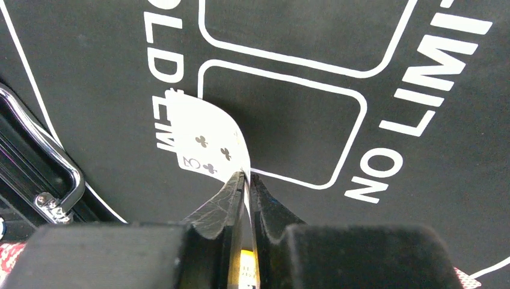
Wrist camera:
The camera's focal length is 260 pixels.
In the photo, the chrome handle is found to the left of the gripper.
To be in line with the dark case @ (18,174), the fingertips should slide 6.9 in to the left.
The fingertips would draw level with the playing card after a forward move of 1.2 in.
Lining my fingers up with the playing card takes a sideways move of 1.0 in to the left.
Measured along the approach axis, the fingertips are short of the chrome handle by 1.9 in.
